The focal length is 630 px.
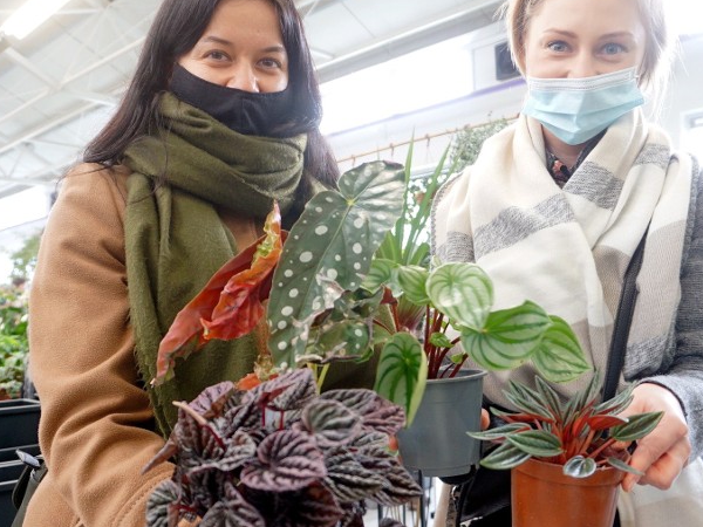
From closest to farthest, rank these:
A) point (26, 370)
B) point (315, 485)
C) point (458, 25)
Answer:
point (315, 485) → point (26, 370) → point (458, 25)

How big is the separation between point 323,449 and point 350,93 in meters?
8.98

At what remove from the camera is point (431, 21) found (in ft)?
23.0

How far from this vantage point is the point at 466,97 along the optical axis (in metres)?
7.58

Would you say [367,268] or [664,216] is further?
[664,216]

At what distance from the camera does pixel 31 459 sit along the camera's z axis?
3.75ft

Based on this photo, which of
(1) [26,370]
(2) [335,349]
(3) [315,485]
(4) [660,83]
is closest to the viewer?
(3) [315,485]

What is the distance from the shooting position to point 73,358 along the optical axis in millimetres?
776

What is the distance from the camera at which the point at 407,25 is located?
24.6ft

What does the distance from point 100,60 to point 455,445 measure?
913cm

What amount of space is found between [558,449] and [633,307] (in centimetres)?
31

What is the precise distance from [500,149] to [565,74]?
165 mm

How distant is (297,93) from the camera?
41.4 inches

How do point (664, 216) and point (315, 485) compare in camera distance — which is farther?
point (664, 216)

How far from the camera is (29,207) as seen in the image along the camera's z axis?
55.4 ft

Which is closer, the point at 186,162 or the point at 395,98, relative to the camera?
the point at 186,162

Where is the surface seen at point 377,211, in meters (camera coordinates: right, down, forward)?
(0.03, -0.05, 0.61)

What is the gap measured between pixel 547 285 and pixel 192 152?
1.79 feet

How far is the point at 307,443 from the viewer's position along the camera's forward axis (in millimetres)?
430

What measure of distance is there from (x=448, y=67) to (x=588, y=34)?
7.53 meters

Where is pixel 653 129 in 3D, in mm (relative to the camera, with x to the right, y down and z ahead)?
(502, -223, 1025)

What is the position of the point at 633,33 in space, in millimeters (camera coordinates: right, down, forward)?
(424, -346, 931)

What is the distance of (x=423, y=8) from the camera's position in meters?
7.23
